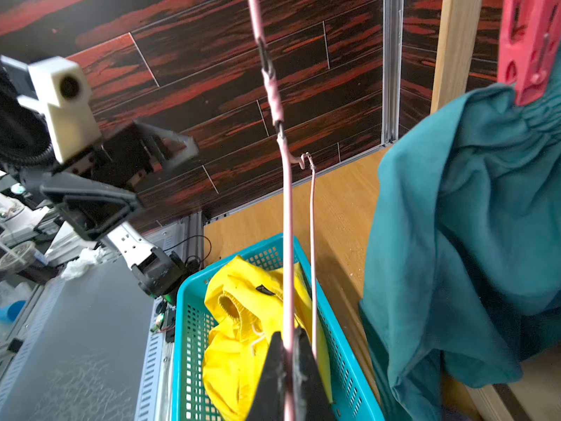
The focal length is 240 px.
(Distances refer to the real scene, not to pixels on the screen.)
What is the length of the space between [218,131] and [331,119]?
0.371 meters

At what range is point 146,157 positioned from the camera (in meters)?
0.272

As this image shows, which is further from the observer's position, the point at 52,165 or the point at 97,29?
the point at 97,29

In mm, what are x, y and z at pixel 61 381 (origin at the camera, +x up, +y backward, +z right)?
(-360, -540, -497)

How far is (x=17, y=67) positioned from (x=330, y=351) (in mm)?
475

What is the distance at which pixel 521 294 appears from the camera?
0.198m

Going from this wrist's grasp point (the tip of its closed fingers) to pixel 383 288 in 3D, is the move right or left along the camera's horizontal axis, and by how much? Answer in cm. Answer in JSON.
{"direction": "right", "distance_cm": 8.8}

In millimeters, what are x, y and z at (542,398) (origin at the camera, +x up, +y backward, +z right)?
(-231, -309, 345)

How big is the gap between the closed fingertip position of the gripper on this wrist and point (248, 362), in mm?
348

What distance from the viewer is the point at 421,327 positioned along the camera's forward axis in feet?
0.614

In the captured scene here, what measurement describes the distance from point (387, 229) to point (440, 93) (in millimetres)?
337

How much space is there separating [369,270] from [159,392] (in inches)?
19.26

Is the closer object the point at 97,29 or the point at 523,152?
the point at 523,152

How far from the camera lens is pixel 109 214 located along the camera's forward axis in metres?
0.224

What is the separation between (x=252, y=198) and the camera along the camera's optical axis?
2.886 feet

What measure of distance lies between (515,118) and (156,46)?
27.00 inches

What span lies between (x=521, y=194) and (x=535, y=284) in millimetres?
83

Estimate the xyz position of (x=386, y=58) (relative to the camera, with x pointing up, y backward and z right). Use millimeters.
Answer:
(424, -700, 317)

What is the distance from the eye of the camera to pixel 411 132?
0.136m

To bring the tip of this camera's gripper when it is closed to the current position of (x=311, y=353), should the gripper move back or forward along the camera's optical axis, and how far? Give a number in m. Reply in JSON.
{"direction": "back", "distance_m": 0.020}

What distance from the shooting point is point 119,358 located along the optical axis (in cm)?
53.9

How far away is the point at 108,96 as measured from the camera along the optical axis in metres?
0.592

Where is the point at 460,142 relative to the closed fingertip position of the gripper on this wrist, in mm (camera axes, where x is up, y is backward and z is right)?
(86, -37, 101)

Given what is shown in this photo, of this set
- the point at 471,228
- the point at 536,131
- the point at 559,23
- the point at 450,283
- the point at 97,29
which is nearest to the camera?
the point at 559,23

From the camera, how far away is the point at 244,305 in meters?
0.375

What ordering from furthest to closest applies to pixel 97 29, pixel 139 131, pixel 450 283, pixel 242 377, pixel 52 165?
pixel 97 29, pixel 242 377, pixel 139 131, pixel 52 165, pixel 450 283
